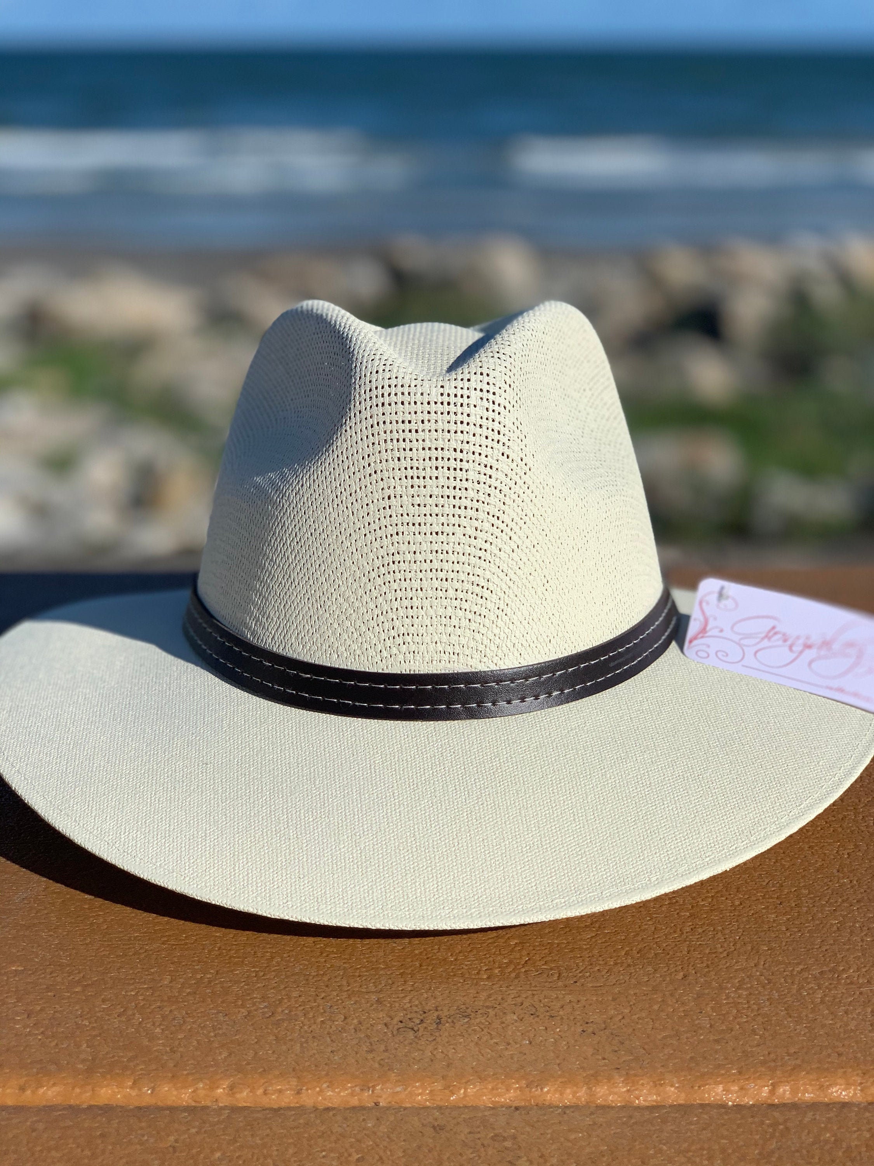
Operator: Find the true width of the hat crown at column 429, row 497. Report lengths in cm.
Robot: 15.1 centimetres
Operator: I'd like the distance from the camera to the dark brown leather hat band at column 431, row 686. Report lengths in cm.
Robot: 59.1 centimetres
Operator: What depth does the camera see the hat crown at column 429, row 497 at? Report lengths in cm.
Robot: 58.5 centimetres
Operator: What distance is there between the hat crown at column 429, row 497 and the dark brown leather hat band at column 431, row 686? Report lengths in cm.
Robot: 6.6 centimetres
